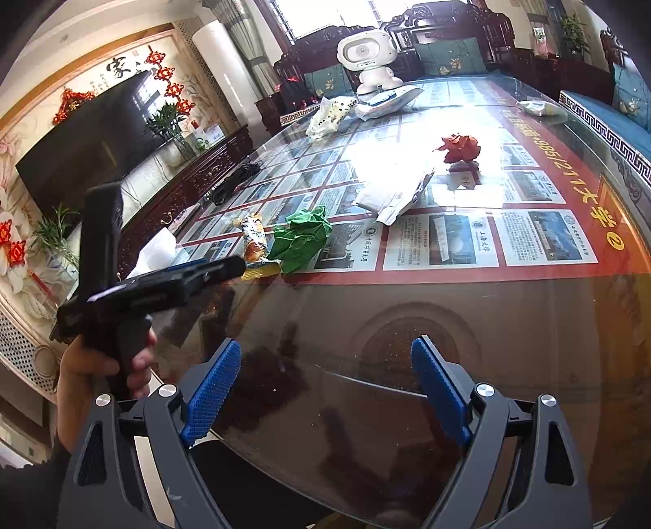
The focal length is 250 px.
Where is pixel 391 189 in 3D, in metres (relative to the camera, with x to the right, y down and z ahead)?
(0.072, -0.090, 0.249)

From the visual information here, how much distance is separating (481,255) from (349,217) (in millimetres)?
147

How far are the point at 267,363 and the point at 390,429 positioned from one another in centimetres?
10.7

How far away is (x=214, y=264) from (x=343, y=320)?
0.104 metres

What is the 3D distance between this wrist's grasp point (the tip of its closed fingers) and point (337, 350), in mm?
44

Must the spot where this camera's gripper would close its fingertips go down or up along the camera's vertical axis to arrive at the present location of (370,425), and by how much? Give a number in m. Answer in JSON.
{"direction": "down", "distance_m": 0.053}

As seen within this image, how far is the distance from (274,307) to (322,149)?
0.381 metres

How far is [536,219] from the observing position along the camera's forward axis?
0.541 ft

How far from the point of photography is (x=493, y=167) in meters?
0.236

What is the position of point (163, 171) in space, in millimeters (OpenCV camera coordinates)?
(-1425, -899, 1747)

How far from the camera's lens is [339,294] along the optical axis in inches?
8.00

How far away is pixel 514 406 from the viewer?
0.062 metres

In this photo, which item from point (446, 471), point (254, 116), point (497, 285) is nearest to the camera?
point (446, 471)

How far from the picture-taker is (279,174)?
458mm

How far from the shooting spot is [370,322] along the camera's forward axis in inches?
6.88

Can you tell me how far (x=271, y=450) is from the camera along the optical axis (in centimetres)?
13.3

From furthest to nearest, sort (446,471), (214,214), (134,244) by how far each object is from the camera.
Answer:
(134,244)
(214,214)
(446,471)

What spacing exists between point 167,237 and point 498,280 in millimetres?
506

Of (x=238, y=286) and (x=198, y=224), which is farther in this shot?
(x=198, y=224)

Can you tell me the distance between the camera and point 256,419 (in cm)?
15.3

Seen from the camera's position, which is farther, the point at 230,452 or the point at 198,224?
the point at 198,224

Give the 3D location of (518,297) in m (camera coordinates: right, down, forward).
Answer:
(0.135, 0.017, 0.135)

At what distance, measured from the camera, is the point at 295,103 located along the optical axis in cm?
170.5

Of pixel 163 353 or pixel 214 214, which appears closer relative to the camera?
pixel 163 353

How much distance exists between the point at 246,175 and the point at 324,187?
24.3 cm

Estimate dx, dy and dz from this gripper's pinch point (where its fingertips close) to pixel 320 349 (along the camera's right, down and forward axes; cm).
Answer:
(-0.4, 1.8, 4.6)

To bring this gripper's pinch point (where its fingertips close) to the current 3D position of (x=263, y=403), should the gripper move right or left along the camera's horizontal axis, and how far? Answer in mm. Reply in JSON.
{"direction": "left", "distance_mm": 45}
